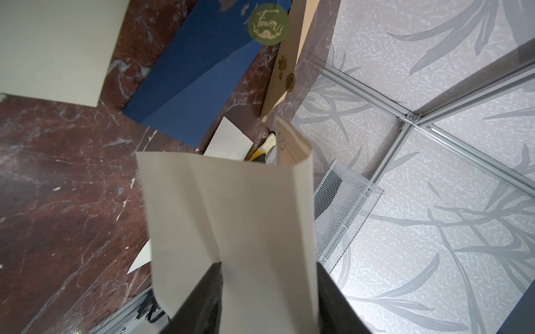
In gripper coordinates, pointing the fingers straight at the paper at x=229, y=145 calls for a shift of 6.4 centimeters left and 2.9 centimeters down.
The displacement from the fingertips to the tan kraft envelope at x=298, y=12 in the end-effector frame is 4.3 centimeters right, 14.7 centimeters up and 24.7 centimeters forward.
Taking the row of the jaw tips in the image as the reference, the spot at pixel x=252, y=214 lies above it.
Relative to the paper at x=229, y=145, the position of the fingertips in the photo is lower.
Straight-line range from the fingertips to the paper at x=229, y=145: 25.4 centimeters.
